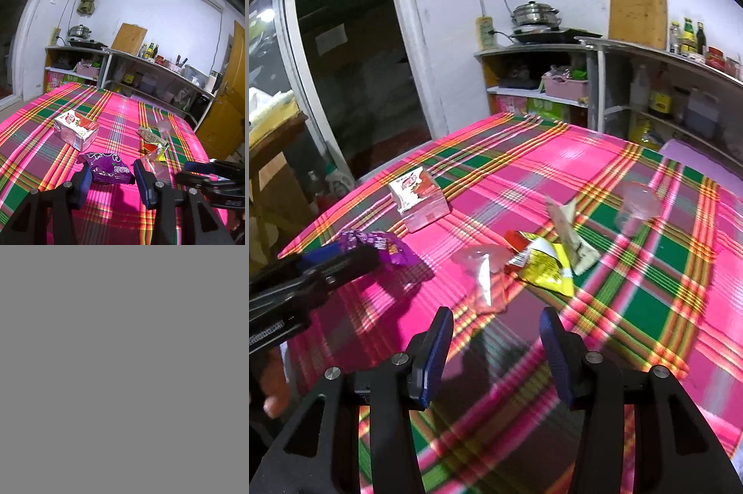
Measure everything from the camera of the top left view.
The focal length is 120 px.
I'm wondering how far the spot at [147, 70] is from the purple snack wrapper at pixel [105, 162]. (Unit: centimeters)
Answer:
130.1 cm
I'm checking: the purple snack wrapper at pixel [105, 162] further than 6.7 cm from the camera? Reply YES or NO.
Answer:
YES
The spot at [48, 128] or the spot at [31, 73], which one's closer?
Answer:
The spot at [48, 128]
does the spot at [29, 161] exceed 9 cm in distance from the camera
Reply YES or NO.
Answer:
YES
